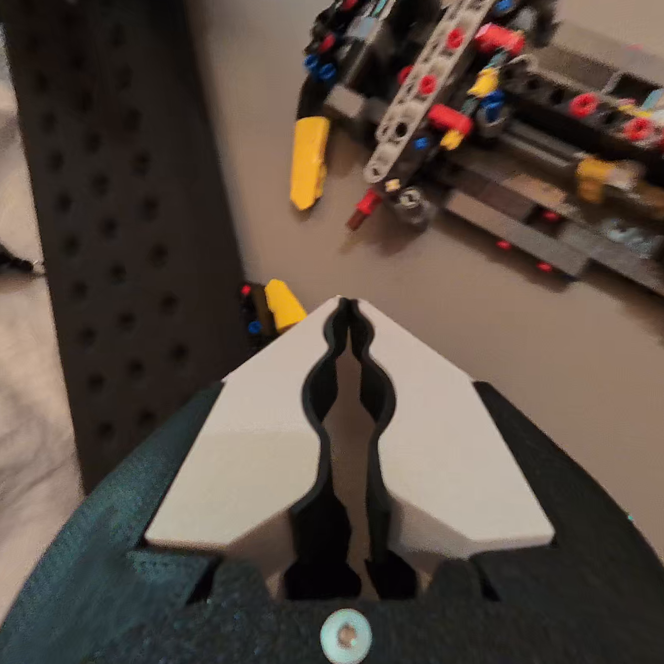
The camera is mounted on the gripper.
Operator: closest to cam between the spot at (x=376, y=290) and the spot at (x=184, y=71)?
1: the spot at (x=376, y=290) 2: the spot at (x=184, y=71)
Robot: 1
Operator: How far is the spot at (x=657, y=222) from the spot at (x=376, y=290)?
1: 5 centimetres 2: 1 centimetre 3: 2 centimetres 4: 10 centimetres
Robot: 4
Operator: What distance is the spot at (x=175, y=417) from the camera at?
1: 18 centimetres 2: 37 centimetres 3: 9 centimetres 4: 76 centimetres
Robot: 3
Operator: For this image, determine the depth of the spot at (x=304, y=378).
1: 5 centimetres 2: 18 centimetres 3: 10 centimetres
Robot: 3
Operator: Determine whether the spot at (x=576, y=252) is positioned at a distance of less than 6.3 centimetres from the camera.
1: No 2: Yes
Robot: 1
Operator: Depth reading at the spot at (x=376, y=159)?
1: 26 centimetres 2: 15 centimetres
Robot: 2
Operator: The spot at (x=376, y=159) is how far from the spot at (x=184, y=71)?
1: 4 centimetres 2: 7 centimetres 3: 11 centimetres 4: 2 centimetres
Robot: 3
